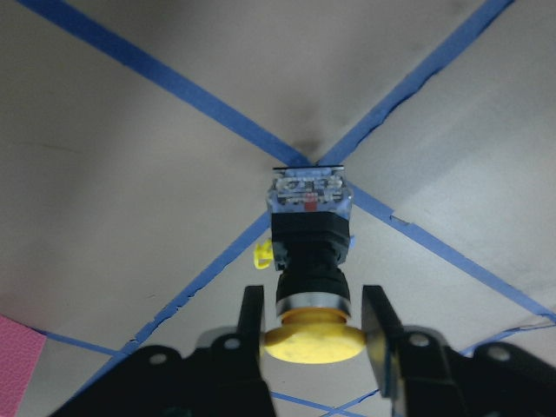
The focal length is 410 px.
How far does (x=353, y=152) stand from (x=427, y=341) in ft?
0.375

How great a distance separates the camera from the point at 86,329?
0.307 m

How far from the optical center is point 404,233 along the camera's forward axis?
0.814 ft

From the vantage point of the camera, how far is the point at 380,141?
0.199 m

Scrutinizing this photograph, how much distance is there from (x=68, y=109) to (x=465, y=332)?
0.335m

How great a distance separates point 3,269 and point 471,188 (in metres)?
0.284

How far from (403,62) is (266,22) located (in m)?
0.060

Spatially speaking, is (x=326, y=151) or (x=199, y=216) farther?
(x=199, y=216)

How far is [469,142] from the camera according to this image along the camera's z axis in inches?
7.97

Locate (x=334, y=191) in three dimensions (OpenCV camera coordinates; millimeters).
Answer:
(20, -7, 170)

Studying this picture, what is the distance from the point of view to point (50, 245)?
238 mm

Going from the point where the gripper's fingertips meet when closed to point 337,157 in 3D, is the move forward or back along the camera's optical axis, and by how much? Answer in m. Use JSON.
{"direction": "forward", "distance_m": 0.046}

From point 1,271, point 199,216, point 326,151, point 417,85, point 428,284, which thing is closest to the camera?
point 417,85

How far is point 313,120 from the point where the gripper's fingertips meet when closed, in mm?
84

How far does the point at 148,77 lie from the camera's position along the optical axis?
169 millimetres

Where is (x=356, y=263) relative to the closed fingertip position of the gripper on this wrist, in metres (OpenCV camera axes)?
(0.036, -0.002, 0.109)

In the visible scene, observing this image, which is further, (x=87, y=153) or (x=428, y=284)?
(x=428, y=284)

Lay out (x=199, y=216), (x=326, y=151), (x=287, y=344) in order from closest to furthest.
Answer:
(x=287, y=344) → (x=326, y=151) → (x=199, y=216)

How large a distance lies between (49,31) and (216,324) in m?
0.226

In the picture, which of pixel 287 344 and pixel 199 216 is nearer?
pixel 287 344

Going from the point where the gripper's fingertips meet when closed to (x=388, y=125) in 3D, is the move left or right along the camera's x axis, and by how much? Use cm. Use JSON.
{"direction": "right", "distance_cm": 3.8}

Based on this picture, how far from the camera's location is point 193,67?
0.549ft

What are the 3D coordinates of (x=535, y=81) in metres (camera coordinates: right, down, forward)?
(0.112, -0.056, 0.181)

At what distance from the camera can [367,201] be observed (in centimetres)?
22.7

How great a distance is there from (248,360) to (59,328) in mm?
262

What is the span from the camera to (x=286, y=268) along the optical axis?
0.154 meters

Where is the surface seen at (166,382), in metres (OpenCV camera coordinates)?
(-0.029, 0.043, 0.100)
